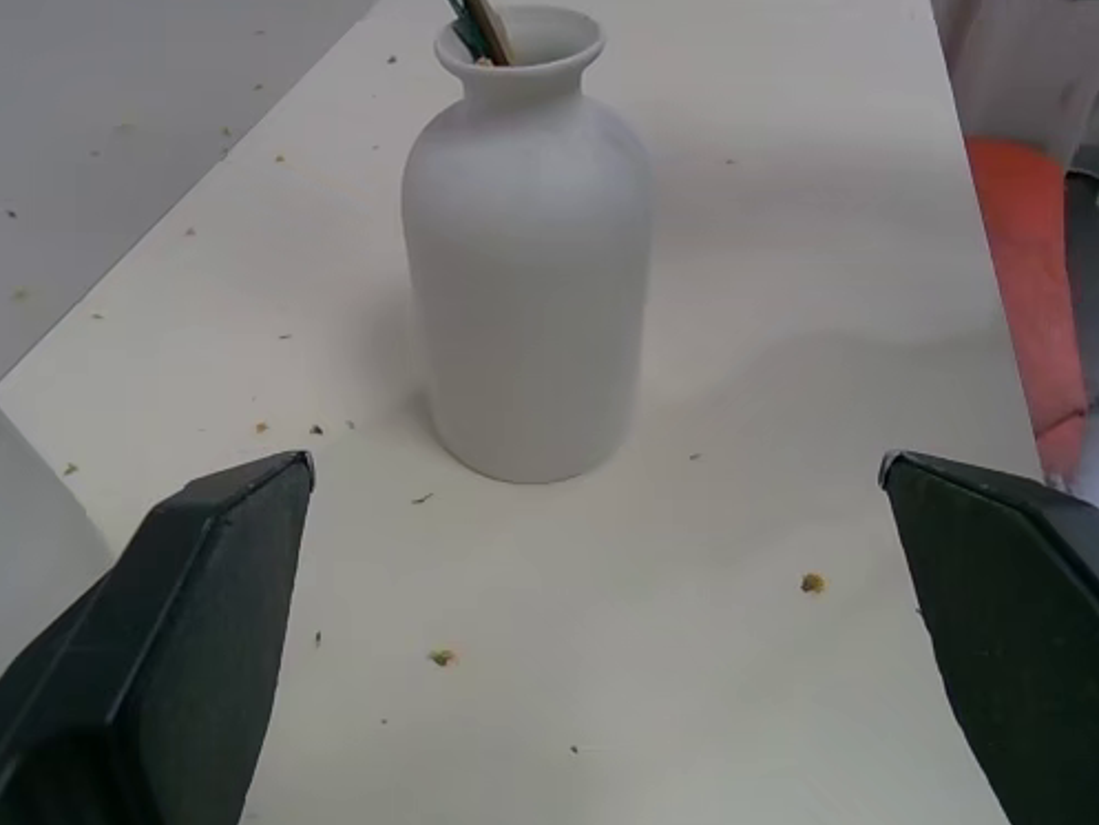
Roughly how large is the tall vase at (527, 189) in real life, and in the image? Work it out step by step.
Real span: about 14.4 cm
Edges: (527, 7), (527, 481)
Span in the image = 481 - 7 = 474 px
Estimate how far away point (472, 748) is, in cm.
23.0
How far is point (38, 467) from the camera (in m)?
0.235
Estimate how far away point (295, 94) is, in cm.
51.9
